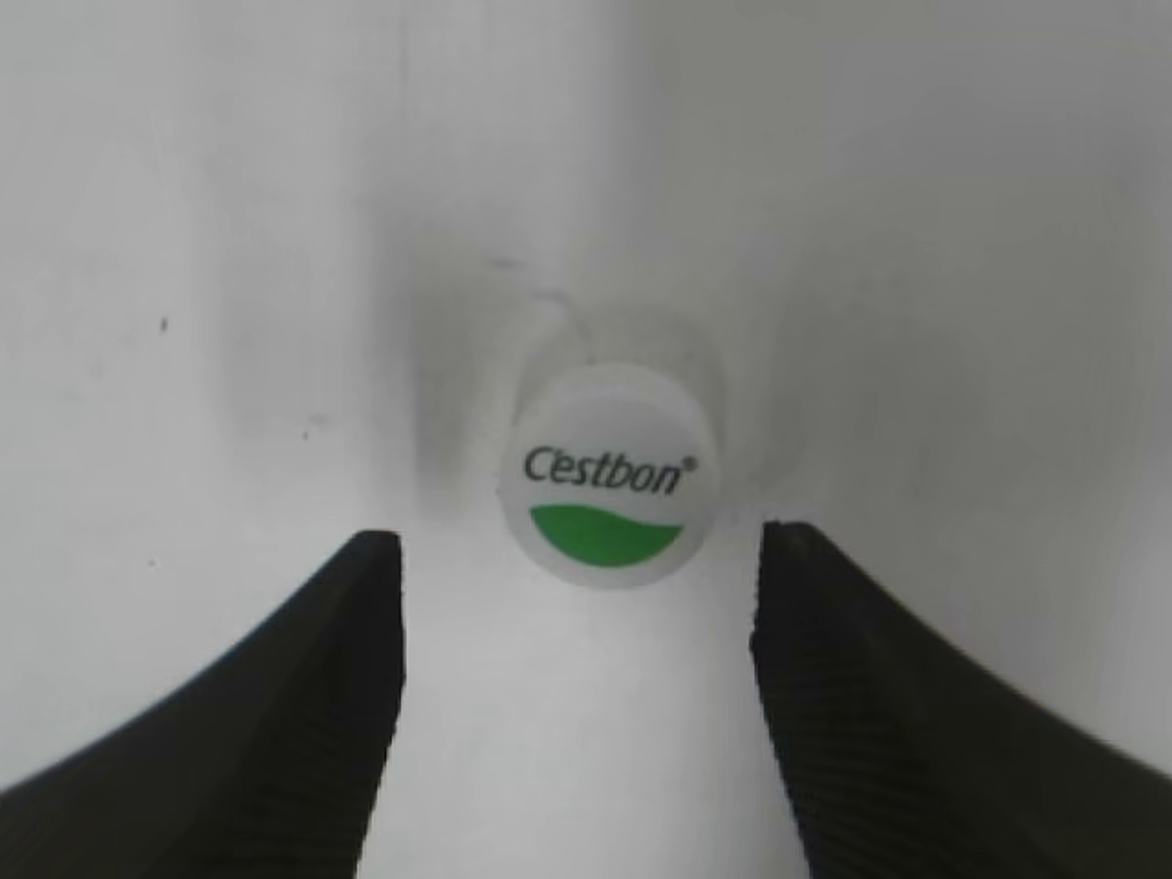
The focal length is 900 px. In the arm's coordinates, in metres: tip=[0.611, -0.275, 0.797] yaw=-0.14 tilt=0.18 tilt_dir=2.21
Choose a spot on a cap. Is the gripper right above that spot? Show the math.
Cap: pixel (608, 467)
Where the gripper would land: (583, 585)
Offset right in the picture ≈ 0.005 m
Offset up in the picture ≈ 0.026 m
Picture right, in the arm's axes = (cos(yaw), sin(yaw)) = (cos(-0.14), sin(-0.14)) = (0.990, -0.140)
Picture up, in the arm's axes = (-sin(yaw), cos(yaw)) = (0.140, 0.990)
Move = offset right × picture right + offset up × picture up = 0.005 × (0.990, -0.140) + 0.026 × (0.140, 0.990) = (0.009, 0.025) m
Goal = tip + move = (0.611, -0.275) + (0.009, 0.025) = (0.620, -0.250) m
Distance to move = √(0.009² + 0.025²) = 0.027 m
Lined up (within 0.02 m)? 0.027 ≥ 0.02, so no
